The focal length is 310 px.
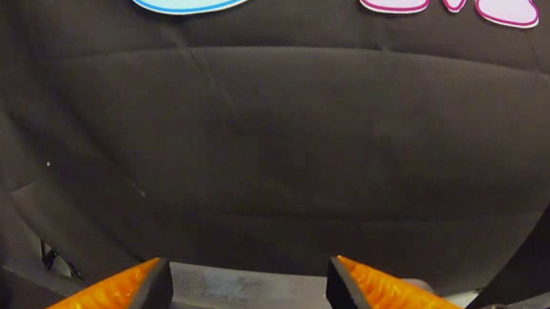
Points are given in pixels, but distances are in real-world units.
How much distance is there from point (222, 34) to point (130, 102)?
232 millimetres

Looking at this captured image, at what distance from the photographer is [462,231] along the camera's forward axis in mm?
646

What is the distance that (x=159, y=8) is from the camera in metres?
0.45

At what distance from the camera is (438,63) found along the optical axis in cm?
46.0

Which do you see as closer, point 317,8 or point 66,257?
point 317,8

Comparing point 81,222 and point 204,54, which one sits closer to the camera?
point 204,54

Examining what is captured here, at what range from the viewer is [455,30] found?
42.4 cm

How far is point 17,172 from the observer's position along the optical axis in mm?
627

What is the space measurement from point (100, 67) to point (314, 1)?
410 millimetres

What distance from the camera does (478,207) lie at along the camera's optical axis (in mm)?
604

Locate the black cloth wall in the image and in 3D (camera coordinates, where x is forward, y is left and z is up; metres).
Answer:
(252, 117), at (0.541, 0.038, 0.073)

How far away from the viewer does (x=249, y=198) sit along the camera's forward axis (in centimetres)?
63.6

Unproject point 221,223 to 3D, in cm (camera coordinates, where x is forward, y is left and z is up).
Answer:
(68.3, 11.8, -17.8)

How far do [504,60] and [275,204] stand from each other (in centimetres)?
56.0

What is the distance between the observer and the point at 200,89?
1.712 ft

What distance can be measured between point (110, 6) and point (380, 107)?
1.709 ft

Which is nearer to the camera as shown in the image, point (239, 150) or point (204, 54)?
point (204, 54)

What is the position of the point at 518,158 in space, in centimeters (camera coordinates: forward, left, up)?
(52.9, -52.9, -1.9)
